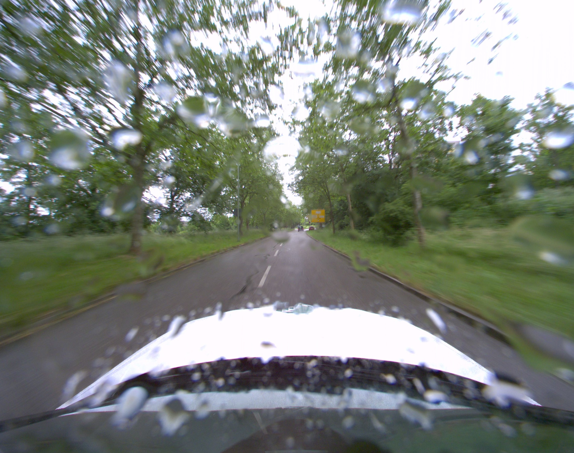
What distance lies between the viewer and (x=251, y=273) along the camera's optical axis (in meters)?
7.24

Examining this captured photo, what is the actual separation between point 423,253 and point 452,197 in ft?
18.5

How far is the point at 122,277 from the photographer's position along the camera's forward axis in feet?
20.0

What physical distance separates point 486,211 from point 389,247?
195 inches

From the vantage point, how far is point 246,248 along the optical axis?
16472 millimetres

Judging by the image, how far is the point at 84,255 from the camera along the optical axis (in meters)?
8.20

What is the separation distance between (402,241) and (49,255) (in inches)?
588

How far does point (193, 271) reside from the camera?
823 cm

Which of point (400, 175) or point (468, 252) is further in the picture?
point (400, 175)

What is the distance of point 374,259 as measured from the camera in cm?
867

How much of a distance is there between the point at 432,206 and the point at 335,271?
330 inches

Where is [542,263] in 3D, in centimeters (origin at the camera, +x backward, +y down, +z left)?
(-476, 85, -558)

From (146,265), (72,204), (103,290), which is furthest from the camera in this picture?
(72,204)

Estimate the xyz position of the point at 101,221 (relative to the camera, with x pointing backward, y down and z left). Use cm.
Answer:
(-2548, -44, 2255)

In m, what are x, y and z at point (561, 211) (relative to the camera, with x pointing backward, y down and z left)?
(-10.52, -0.68, -13.23)

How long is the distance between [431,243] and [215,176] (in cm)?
1292

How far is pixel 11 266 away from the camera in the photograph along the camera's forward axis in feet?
19.9

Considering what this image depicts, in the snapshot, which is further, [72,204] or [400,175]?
[72,204]

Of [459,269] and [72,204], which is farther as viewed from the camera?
[72,204]

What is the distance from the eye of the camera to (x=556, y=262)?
183 inches

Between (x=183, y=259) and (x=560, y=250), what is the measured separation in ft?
38.4

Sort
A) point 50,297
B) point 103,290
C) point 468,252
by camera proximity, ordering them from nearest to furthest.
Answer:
point 50,297
point 103,290
point 468,252

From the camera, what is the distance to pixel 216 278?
674cm
